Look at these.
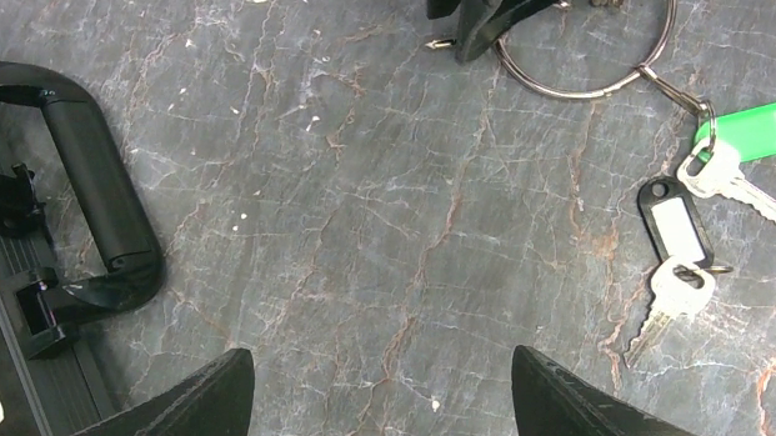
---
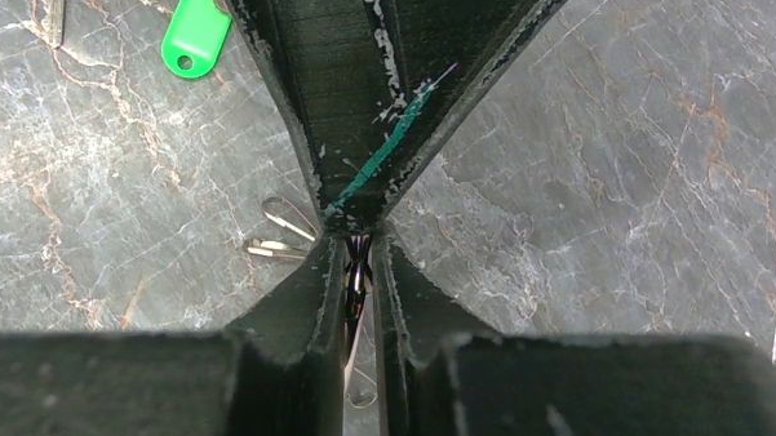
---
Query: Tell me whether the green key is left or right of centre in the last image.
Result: Left
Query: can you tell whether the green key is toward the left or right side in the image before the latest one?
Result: Right
